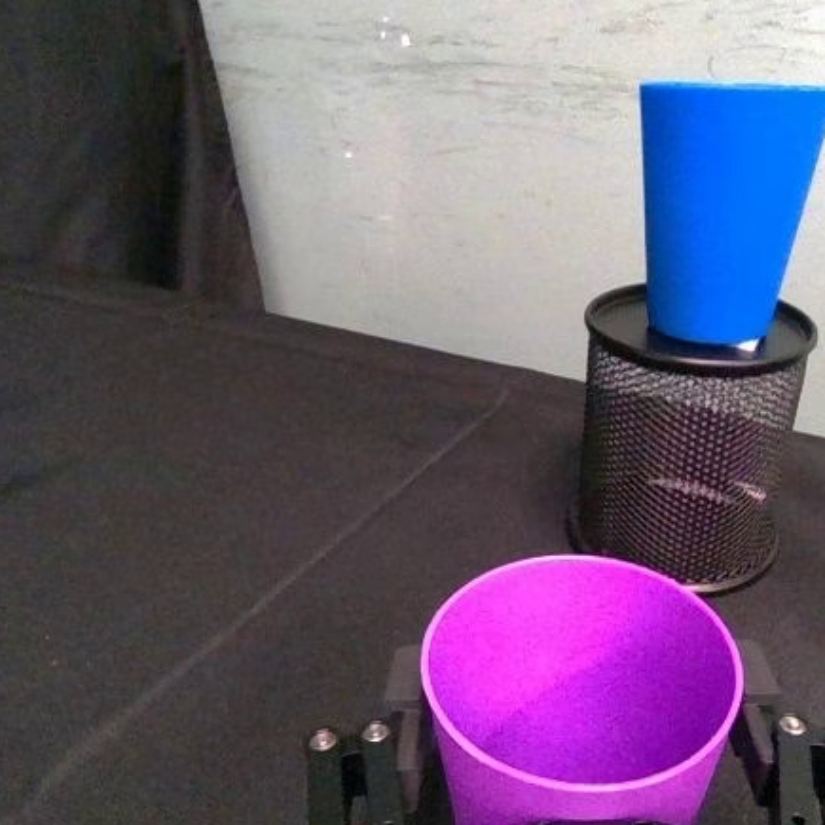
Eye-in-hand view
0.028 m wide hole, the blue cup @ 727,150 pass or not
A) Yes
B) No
B
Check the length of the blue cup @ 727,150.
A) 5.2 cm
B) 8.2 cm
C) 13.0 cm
B
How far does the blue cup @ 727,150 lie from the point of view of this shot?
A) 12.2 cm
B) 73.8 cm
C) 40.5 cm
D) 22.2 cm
D
